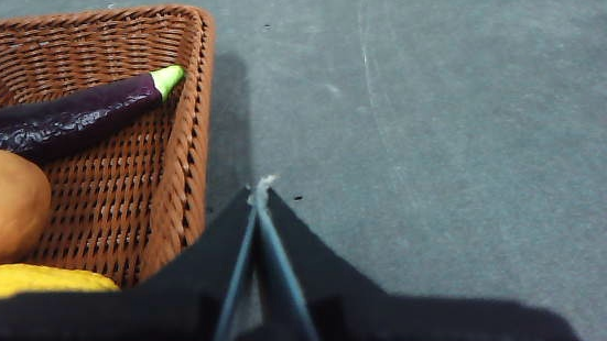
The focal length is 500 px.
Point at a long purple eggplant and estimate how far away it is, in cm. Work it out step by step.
Location: (42, 131)
Edges: (40, 102), (53, 159)
Apparent size = sqrt((53 - 40)^2 + (159 - 102)^2) = 58 px
True size: about 3.6 cm
Distance = focal length * true size / apparent size = 500 * 3.6 / 58 = 31.0 cm
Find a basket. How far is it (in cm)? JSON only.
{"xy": [128, 196], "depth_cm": 28.9}
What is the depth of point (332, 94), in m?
0.381
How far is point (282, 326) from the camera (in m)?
0.086
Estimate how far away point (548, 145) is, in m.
0.313
